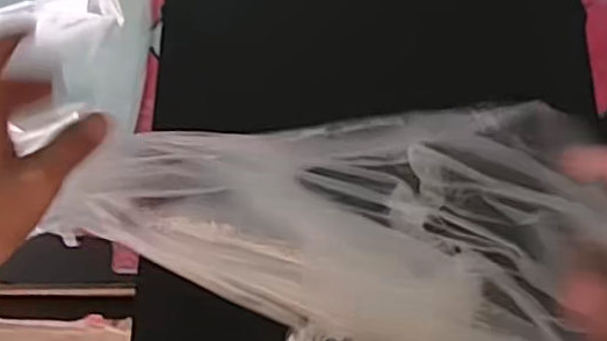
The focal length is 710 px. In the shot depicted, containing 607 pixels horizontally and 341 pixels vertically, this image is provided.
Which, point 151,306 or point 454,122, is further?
point 151,306

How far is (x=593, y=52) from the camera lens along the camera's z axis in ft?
2.11

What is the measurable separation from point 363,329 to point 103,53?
381mm

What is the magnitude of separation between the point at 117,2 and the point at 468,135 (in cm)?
41.0

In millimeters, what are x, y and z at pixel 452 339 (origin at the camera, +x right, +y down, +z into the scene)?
(83, 95, 399)

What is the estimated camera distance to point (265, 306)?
16.57 inches

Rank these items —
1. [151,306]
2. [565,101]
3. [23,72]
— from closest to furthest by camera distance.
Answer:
[23,72] → [151,306] → [565,101]

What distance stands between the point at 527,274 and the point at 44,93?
0.31m

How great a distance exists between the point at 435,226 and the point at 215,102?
12.10 inches

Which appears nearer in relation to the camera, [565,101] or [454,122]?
[454,122]

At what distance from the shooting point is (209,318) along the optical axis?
547 mm

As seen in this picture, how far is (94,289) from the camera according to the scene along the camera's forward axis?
0.57 m

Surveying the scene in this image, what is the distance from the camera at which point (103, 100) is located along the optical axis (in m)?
0.64

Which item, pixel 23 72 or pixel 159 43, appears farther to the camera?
pixel 159 43

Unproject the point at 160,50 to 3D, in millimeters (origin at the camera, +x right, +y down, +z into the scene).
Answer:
(-131, -110, 653)

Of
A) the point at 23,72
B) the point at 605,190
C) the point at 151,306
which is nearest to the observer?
the point at 605,190

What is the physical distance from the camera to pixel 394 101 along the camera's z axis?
66.7cm

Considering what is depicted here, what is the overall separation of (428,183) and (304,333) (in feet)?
0.38

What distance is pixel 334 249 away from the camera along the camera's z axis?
1.334ft

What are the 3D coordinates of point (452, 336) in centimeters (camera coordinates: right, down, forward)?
(8.3, 9.3, 39.9)

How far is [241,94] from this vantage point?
64.5 centimetres

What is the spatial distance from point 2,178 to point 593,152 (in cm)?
28.4

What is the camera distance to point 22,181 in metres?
0.36
